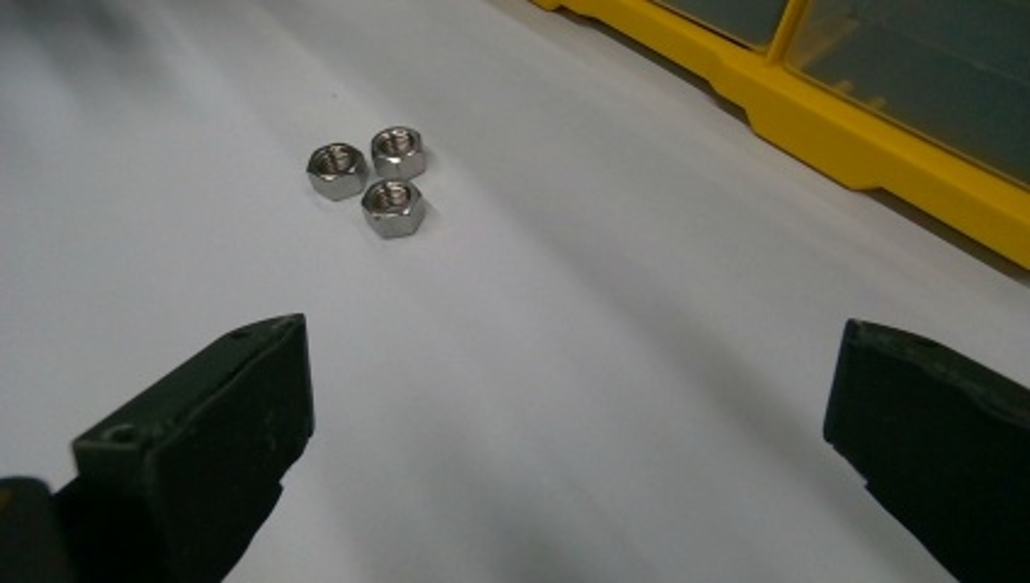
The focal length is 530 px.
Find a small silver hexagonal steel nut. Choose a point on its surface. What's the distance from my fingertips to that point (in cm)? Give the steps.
Where the fingertips would meet: at (556, 322), depth ≈ 11.2 cm
Small silver hexagonal steel nut: at (392, 202), depth ≈ 21.4 cm
Forward = object depth - fingertip depth = 21.4 - 11.2 = 10.2 cm
Right of the fingertips ≈ -5.8 cm
Down from the fingertips ≈ -4.2 cm
Straight-line distance = √(forward² + right² + down²) = √(10.2² + (-5.8)² + (-4.2)²) = 12.5 cm
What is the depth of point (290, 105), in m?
0.257
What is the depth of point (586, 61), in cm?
27.5
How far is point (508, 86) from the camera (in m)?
0.264
